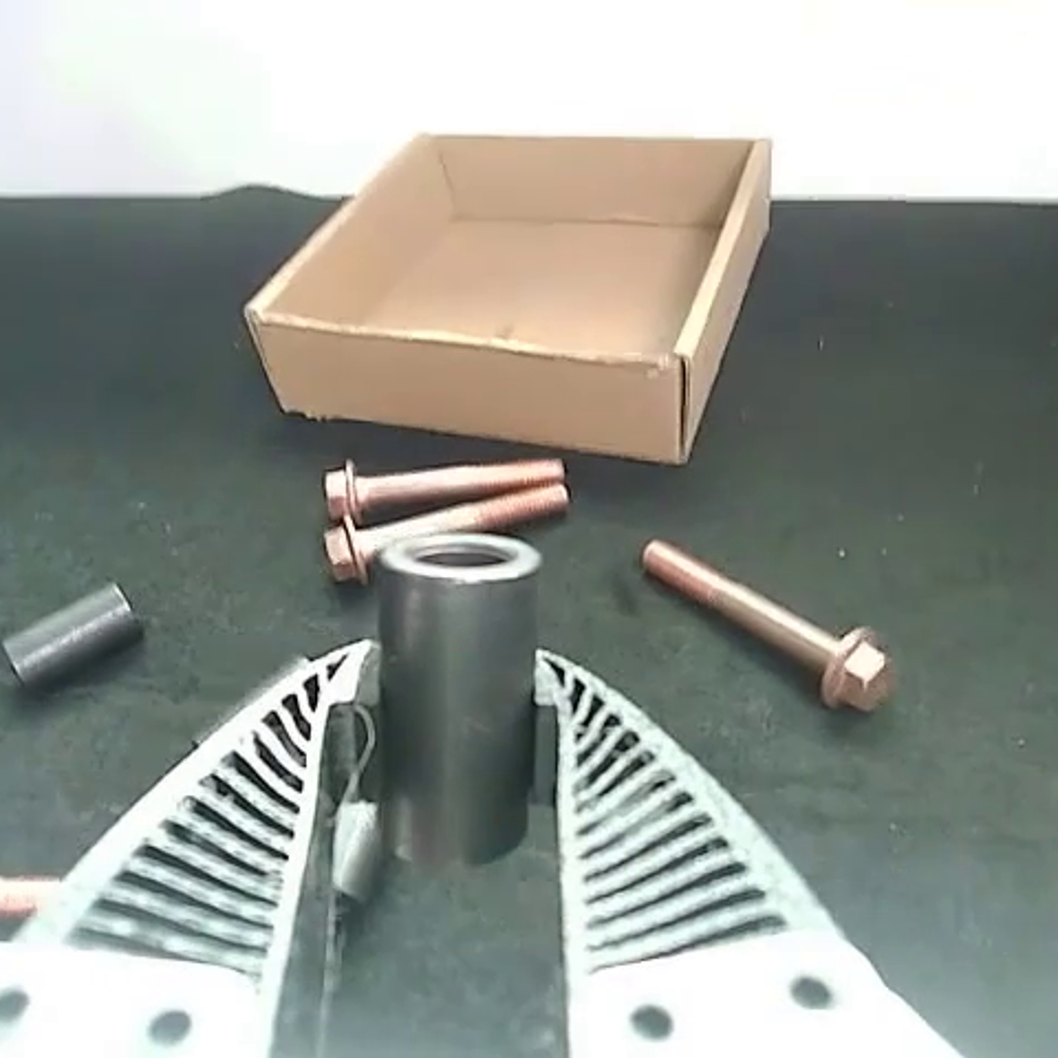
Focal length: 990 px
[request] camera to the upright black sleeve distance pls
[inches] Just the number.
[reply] 4.7
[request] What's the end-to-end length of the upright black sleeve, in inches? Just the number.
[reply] 1.6
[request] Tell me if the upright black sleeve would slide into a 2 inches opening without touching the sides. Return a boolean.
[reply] True
